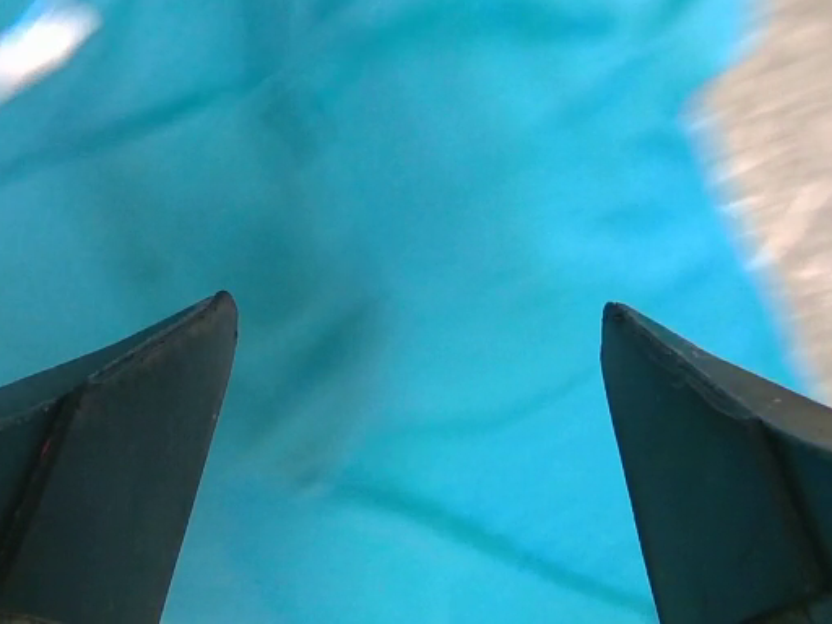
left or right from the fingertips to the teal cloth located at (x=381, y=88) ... left
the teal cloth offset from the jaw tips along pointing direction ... 12 cm
